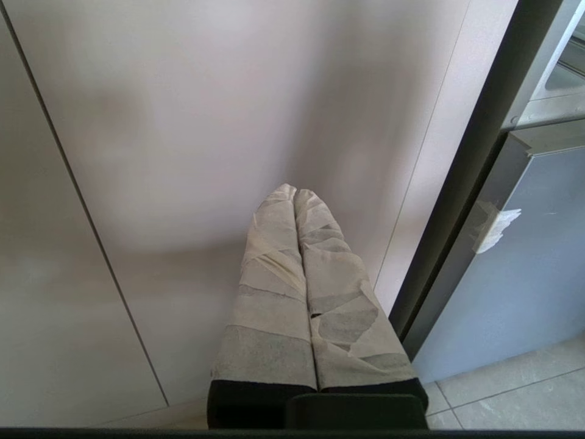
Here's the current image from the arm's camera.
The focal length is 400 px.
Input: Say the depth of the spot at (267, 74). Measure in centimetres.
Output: 41.1 cm
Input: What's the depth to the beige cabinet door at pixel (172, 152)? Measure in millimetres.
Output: 432 mm
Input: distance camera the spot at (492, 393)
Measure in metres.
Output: 1.106 m
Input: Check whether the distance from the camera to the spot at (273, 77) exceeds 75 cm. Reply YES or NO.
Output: NO
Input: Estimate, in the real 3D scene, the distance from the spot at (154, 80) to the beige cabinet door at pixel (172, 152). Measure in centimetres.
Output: 8.3 cm
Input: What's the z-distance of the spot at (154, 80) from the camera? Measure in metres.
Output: 0.372 m
